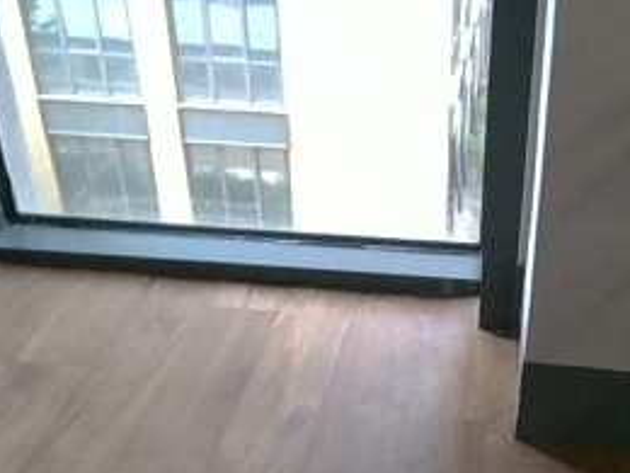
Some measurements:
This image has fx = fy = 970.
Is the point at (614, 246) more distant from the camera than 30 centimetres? yes
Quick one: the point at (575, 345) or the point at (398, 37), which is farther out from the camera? the point at (398, 37)
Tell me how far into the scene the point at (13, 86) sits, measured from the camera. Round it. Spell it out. one hundred forty-one centimetres
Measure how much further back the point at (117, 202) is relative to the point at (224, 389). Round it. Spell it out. forty-one centimetres
